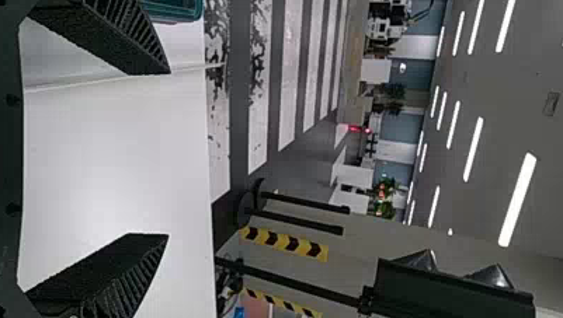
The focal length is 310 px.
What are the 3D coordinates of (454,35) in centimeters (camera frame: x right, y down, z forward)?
(558.3, -400.8, 976.5)

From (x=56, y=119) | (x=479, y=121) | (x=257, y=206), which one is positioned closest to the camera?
(x=56, y=119)

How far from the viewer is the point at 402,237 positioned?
2.81m

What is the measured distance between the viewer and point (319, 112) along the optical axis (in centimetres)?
496.1

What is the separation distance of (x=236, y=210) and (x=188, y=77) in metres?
2.13

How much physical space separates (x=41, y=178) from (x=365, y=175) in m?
7.58

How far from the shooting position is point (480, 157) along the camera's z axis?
208.06 inches

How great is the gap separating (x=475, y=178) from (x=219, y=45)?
5.29 m

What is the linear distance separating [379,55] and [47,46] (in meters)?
9.34

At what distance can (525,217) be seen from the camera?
3.41 metres

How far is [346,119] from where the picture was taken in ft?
21.93

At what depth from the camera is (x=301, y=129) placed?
4.11m

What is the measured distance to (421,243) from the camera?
272.3 cm

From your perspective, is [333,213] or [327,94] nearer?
[333,213]

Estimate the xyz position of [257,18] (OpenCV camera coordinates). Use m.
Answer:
(-0.190, -1.120, 2.395)

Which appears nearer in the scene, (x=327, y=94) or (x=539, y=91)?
(x=539, y=91)

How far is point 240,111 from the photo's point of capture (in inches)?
94.64

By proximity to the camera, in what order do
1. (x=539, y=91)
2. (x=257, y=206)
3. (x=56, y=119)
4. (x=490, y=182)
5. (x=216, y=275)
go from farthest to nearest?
(x=490, y=182) > (x=539, y=91) > (x=257, y=206) > (x=216, y=275) > (x=56, y=119)

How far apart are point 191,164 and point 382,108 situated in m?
14.35

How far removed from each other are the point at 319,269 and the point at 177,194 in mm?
2259

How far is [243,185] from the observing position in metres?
2.67

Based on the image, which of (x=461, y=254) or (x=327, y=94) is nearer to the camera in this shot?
(x=461, y=254)

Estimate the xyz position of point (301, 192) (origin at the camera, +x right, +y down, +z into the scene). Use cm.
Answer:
(29.9, 51.4, 468.3)
